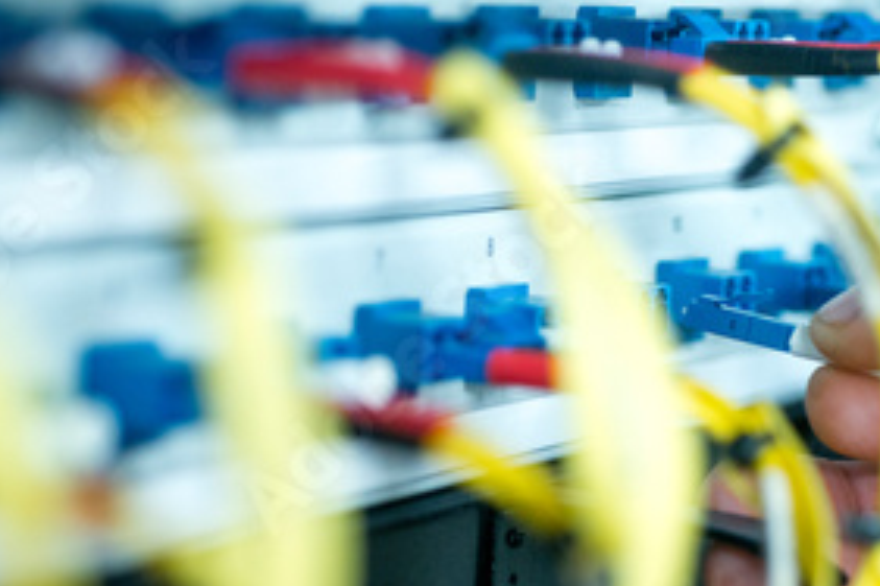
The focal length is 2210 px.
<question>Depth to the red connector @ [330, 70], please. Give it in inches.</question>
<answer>Its depth is about 19.9 in.</answer>
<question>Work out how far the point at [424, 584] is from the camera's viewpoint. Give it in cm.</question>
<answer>It's roughly 64.7 cm from the lens.</answer>
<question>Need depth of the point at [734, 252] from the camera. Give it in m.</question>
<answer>Approximately 0.747 m.</answer>
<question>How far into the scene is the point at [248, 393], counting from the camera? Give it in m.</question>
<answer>The camera is 0.443 m from the point at [248, 393].</answer>
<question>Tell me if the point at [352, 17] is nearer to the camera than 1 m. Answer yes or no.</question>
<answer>yes</answer>
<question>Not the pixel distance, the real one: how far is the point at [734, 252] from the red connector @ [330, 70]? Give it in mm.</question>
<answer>~272 mm</answer>
